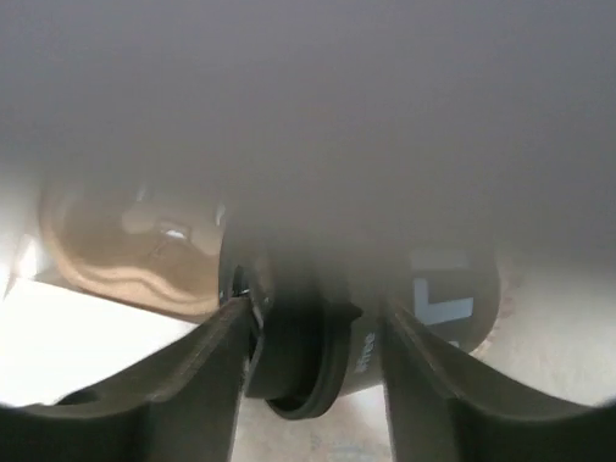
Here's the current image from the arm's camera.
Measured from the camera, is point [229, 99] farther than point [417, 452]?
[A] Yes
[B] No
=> A
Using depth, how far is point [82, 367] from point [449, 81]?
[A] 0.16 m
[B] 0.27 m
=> B
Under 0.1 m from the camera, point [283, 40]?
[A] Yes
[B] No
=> B
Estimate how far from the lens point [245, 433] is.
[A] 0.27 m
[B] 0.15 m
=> A
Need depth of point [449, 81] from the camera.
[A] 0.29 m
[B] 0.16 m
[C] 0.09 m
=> A
